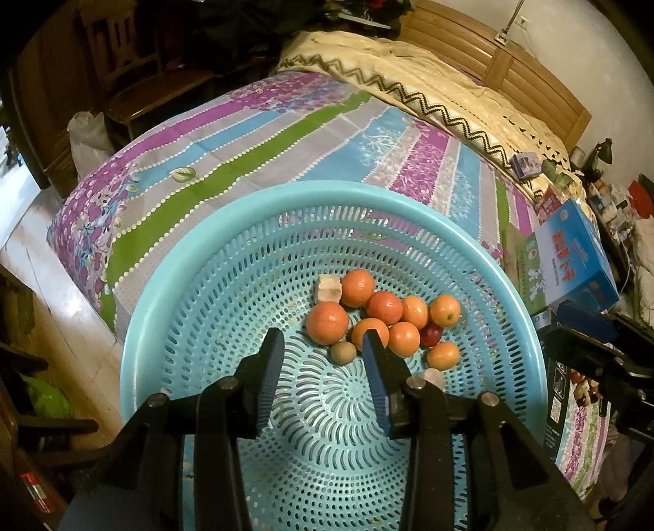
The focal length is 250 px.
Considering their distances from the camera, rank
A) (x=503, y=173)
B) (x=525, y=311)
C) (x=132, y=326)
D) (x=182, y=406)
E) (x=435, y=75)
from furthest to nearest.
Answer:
(x=435, y=75) → (x=503, y=173) → (x=525, y=311) → (x=132, y=326) → (x=182, y=406)

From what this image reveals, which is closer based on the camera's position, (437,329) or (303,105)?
(437,329)

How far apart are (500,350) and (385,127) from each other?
0.526 metres

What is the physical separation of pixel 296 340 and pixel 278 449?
0.369 ft

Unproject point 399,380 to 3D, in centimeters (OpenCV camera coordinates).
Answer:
(2.6, 3.8, 8.1)

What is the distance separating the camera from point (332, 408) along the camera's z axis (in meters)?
0.216

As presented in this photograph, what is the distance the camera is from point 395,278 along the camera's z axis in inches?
11.18

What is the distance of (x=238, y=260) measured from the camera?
0.195 metres

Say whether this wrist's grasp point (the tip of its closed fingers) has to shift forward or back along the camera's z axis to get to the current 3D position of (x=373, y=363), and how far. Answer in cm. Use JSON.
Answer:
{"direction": "back", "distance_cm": 3.6}

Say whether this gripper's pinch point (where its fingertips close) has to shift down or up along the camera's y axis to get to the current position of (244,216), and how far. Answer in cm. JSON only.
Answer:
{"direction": "up", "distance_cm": 7.7}

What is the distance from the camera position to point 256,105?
0.462 metres

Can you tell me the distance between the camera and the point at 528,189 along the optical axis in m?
0.581

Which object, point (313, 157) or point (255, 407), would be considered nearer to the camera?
point (255, 407)

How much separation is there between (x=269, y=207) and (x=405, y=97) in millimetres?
691

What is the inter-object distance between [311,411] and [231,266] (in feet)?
0.492

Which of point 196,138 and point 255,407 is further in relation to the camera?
point 196,138

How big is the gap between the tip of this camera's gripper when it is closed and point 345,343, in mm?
113

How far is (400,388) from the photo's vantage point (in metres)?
0.077

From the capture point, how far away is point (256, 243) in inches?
8.01

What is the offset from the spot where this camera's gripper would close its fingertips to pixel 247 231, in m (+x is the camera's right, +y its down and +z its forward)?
(-0.062, -0.067, 0.059)

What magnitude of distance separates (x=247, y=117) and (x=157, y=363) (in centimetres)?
48.6

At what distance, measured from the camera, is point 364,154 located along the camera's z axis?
429 mm

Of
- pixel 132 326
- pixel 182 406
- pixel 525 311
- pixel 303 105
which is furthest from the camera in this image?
pixel 303 105

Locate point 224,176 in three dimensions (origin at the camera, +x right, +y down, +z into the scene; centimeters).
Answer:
(-14.9, -14.1, 32.6)

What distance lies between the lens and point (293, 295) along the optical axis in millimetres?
263

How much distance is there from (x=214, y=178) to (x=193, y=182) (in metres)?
0.033

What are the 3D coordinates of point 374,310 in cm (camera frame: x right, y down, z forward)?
(5.1, 4.0, 25.9)
